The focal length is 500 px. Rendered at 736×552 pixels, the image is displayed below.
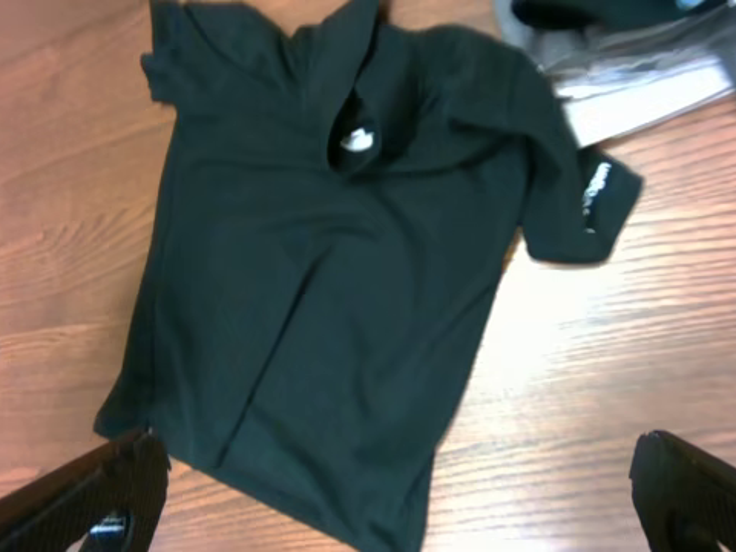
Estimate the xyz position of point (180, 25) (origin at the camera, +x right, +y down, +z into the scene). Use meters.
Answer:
(-0.210, -0.282, 0.568)

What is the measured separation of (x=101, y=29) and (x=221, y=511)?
593 millimetres

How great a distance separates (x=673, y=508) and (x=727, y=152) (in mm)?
377

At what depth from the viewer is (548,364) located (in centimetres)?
39.3

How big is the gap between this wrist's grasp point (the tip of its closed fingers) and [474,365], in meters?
0.336

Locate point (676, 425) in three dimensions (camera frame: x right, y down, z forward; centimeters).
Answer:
(22.9, 11.1, 35.2)

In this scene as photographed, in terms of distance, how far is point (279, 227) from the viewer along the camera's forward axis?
505mm

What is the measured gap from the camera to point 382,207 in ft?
1.514

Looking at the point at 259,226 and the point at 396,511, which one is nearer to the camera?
the point at 396,511

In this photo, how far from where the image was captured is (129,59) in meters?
0.617

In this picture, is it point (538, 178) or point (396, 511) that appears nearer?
point (538, 178)

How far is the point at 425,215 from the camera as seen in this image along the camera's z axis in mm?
444

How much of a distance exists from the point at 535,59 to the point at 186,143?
1.268 ft

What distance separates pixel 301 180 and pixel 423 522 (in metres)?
0.334

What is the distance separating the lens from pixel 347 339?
18.28 inches

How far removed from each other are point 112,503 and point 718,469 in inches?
3.64

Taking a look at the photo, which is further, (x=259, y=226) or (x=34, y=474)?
(x=34, y=474)

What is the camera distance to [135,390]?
552 millimetres

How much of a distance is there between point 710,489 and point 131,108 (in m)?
0.674

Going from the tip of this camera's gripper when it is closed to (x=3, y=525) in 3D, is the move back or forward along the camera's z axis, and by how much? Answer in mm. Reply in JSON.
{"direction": "back", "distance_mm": 33}

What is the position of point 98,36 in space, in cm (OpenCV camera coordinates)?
(-33.9, -30.3, 64.4)

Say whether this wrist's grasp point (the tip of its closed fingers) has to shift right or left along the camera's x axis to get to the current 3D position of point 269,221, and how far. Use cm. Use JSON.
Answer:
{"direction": "left", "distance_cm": 10.5}

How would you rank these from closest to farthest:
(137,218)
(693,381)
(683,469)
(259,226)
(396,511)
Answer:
(683,469), (693,381), (396,511), (259,226), (137,218)

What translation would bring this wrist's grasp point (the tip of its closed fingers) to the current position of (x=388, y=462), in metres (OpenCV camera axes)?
(0.013, 0.129, 0.341)

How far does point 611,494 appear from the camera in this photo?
1.200 ft

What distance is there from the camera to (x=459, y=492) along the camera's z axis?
1.351 feet

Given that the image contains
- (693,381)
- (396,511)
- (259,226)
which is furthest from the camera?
(259,226)
